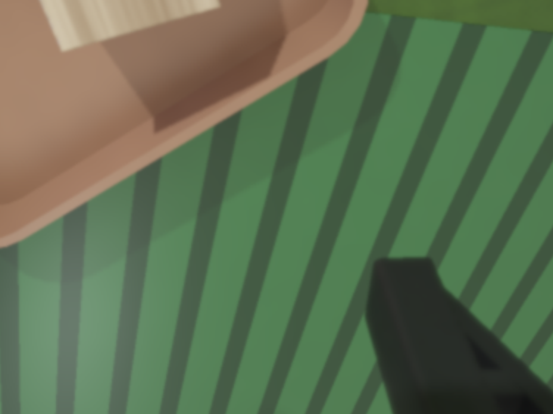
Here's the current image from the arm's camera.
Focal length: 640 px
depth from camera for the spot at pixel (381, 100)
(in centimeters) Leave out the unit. 17.9
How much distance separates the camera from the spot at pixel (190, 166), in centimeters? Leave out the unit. 18.1
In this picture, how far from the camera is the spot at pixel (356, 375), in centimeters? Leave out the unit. 26.0
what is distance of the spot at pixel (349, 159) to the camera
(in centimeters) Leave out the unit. 19.0
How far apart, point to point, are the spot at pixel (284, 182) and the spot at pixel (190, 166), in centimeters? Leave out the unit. 2.9
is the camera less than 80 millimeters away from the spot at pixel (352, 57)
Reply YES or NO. NO
